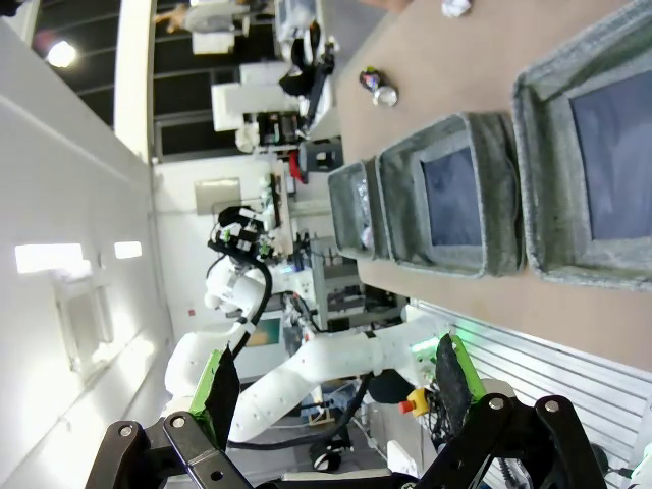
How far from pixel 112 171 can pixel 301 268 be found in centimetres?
247.7

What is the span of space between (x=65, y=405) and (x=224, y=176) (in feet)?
13.441

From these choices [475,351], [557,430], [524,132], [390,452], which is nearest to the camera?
[557,430]

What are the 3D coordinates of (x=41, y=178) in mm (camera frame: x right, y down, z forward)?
(-1946, -513, 2008)

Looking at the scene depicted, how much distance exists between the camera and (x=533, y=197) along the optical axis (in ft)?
1.141

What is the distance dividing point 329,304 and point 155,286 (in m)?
3.106

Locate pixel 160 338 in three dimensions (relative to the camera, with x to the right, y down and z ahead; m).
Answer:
(-2.129, 1.114, 4.466)

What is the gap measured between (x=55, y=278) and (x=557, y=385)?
275.4cm

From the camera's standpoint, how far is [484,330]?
0.773m

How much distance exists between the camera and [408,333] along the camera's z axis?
3.203 ft

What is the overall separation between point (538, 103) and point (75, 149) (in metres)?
3.319

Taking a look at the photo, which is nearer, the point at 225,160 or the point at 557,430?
the point at 557,430

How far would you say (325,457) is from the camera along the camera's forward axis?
3260mm

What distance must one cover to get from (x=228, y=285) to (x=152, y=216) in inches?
178.04

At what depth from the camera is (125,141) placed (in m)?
4.508

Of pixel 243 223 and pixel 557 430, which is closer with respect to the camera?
pixel 557 430

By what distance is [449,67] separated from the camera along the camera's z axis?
0.541 metres

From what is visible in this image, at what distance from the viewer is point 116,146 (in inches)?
141.52

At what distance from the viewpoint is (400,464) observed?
3.515ft

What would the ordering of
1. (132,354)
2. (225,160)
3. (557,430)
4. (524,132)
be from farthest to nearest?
(225,160) > (132,354) > (524,132) > (557,430)

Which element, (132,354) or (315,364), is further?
(132,354)

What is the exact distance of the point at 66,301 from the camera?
221.0cm

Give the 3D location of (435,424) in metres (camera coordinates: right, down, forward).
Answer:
(0.323, 0.495, 0.970)
